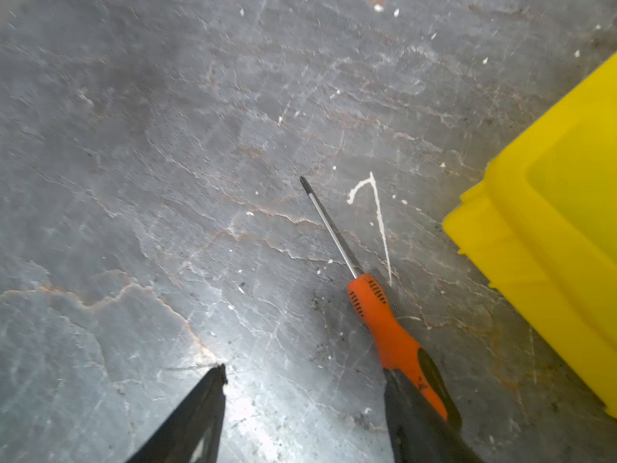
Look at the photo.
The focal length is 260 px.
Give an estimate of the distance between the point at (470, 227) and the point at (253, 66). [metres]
0.181 metres

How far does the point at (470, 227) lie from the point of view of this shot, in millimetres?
128 millimetres

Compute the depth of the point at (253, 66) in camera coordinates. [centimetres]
19.6 centimetres

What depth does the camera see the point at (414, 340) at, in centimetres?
13.8 centimetres

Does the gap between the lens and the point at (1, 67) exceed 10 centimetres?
Yes

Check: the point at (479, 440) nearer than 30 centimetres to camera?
Yes

